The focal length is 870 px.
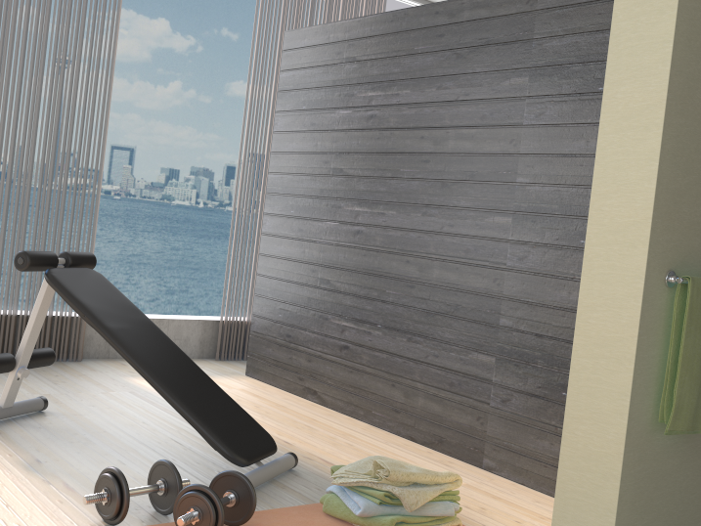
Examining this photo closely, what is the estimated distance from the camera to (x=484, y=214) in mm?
3927

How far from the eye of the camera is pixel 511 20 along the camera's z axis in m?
3.87

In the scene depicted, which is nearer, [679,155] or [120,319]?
[679,155]

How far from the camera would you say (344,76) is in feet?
15.7

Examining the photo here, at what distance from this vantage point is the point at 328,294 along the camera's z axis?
478cm

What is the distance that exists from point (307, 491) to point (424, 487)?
0.51 meters

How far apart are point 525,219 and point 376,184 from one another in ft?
3.35

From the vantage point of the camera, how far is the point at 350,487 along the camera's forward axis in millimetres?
2993

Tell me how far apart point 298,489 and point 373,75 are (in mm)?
2304

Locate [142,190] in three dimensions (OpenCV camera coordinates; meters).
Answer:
(-8.13, -2.84, 33.63)

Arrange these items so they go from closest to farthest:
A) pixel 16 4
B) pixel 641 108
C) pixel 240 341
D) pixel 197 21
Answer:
pixel 641 108
pixel 16 4
pixel 240 341
pixel 197 21

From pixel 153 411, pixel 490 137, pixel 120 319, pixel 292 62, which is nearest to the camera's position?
pixel 120 319

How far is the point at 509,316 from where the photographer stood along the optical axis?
3.78 meters

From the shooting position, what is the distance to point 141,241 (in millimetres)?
33761

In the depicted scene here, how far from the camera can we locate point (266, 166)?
231 inches

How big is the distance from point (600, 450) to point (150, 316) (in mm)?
3823

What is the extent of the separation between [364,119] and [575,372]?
251 centimetres

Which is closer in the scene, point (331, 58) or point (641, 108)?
point (641, 108)

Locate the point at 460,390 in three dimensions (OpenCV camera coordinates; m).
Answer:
(0.50, 0.58, 3.97)

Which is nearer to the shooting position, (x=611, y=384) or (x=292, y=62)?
(x=611, y=384)

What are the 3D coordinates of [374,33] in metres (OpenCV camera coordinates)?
(0.13, -1.23, 4.61)

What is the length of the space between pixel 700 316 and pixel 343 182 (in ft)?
8.68

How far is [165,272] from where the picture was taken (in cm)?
3395
